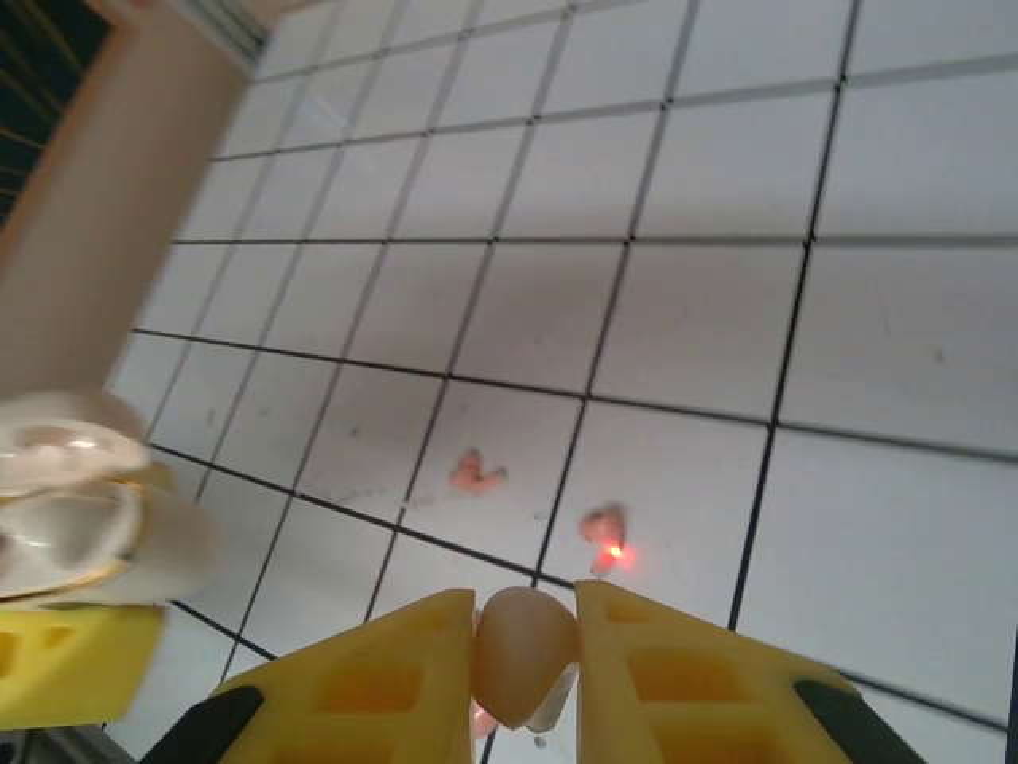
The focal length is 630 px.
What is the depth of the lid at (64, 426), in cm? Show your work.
Physical span ≈ 1.9 cm
Opposite edges: (58, 392), (76, 483)
Apparent span = √((76 - 58)² + (483 - 392)²) = 93 px
Depth = focal length · physical span / apparent span = 630 · 1.9 / 93 = 12.9 cm
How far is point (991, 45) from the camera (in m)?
0.313
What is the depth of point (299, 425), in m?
0.458
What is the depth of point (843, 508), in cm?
27.3
